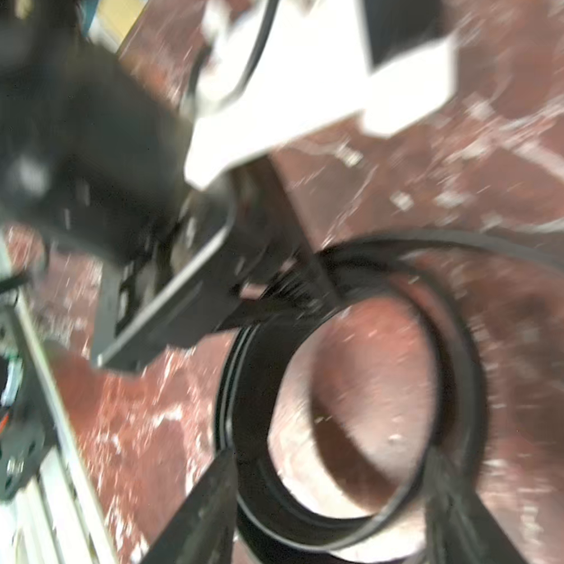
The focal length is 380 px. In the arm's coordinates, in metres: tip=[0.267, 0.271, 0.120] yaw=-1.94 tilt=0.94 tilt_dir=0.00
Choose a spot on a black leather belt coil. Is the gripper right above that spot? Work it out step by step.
Black leather belt coil: pixel (289, 538)
Going straight down, the gripper lands at: (429, 443)
Gap right in the picture ≈ -0.061 m
Gap up in the picture ≈ -0.036 m
Picture right, in the arm's axes = (cos(yaw), sin(yaw)) = (cos(-1.94), sin(-1.94)) = (-0.361, -0.933)
Picture up, in the arm's axes = (-sin(yaw), cos(yaw)) = (0.933, -0.361)
Move = gap right × picture right + gap up × picture up = -0.061 × (-0.361, -0.933) + (-0.036) × (0.933, -0.361) = (-0.012, 0.070) m
Target = tip + move = (0.267, 0.271) + (-0.012, 0.070) = (0.255, 0.341) m
Length of the move = √((-0.012)² + 0.070²) = 0.071 m
Lined up (within 0.02 m)? 0.071 ≥ 0.02, so no
